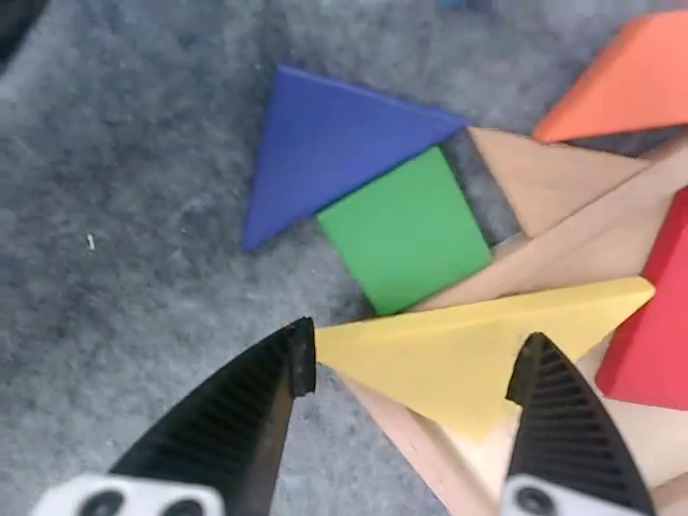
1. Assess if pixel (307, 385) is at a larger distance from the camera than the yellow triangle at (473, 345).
no
